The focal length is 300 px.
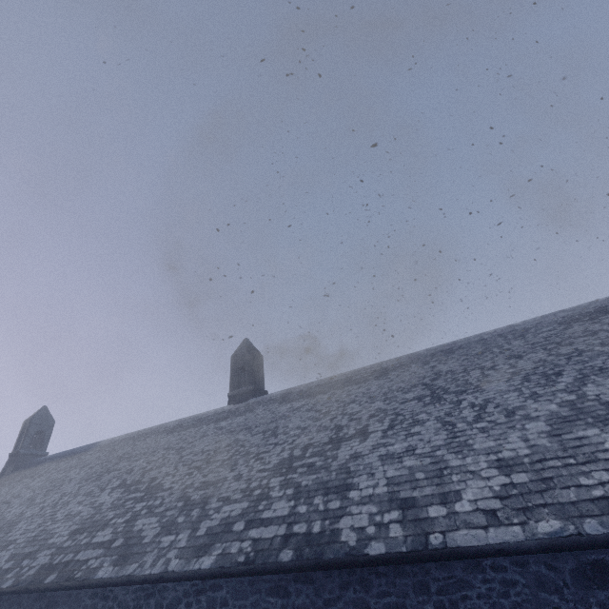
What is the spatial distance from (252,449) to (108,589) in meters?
5.24

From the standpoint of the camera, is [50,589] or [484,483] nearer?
[484,483]

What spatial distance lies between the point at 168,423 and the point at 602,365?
64.9 feet

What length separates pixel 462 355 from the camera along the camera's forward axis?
480 inches

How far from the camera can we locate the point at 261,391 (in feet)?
56.7

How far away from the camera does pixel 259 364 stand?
18.3 metres

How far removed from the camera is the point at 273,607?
20.8 ft

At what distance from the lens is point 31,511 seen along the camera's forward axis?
1393 cm

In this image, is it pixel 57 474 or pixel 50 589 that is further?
pixel 57 474

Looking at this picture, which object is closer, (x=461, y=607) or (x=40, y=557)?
(x=461, y=607)

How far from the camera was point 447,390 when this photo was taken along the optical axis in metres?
10.2

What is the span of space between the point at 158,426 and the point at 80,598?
412 inches

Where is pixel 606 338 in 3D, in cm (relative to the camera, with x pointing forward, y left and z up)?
(938, -931, -104)

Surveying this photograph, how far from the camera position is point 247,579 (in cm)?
680

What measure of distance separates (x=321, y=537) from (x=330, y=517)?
500mm

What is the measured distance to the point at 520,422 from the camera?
7555 mm

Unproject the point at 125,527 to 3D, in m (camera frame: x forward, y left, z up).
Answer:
(9.95, 5.86, -7.29)

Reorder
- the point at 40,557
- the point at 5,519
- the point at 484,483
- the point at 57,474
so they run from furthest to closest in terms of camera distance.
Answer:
the point at 57,474 → the point at 5,519 → the point at 40,557 → the point at 484,483

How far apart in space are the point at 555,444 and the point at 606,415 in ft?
4.70

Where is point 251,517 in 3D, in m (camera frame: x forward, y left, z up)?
(8.14, 1.41, -5.69)

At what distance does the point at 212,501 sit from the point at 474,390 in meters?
8.90

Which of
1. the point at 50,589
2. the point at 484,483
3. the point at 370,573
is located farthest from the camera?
the point at 50,589

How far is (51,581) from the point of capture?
8.81 meters
